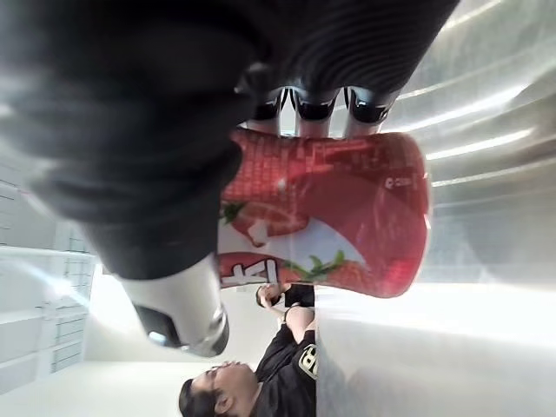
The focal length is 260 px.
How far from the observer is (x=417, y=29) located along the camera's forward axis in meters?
0.06

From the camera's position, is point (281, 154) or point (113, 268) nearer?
point (113, 268)

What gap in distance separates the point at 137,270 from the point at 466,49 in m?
0.20

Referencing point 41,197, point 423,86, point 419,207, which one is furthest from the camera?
point 423,86

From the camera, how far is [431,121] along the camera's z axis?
0.17m

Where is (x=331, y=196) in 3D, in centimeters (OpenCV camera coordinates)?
(2.1, -0.7, 9.1)

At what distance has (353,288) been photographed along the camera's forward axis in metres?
0.10

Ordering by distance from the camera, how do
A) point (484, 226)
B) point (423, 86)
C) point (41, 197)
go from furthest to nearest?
1. point (423, 86)
2. point (484, 226)
3. point (41, 197)

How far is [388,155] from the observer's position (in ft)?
0.30

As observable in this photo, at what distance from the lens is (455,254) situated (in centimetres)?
14.0

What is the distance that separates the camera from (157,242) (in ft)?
0.20

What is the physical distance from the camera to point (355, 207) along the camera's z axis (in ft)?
0.30

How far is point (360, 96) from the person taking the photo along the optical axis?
0.322ft

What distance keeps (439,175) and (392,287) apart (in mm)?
95

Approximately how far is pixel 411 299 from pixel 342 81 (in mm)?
137

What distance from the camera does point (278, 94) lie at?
4.14 inches

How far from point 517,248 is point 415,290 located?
0.06 meters

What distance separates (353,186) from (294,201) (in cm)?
2.1

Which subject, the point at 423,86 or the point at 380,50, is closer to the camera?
the point at 380,50

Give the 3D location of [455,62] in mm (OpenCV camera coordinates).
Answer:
(112, -94, 157)

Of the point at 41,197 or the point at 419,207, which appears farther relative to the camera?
the point at 419,207

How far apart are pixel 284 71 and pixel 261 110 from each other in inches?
1.85

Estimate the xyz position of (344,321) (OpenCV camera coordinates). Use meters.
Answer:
(0.061, 0.084, 0.215)
